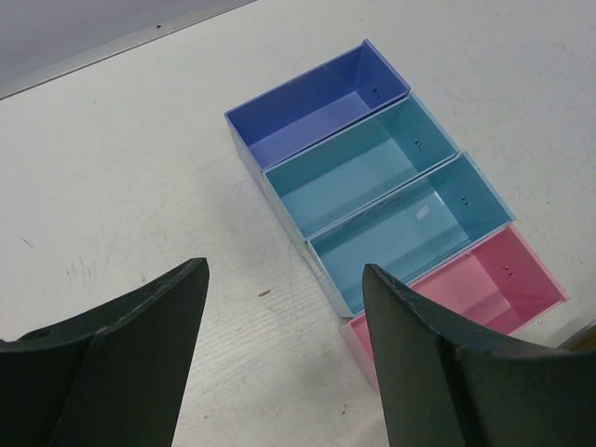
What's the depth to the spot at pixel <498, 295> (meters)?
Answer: 0.361 meters
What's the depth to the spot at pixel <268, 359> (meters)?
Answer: 0.347 meters
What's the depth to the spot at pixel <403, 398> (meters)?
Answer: 0.090 meters
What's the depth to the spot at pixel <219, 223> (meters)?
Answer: 0.388 meters
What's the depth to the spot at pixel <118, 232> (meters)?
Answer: 0.385 meters
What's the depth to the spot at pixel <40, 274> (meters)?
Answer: 0.371 meters
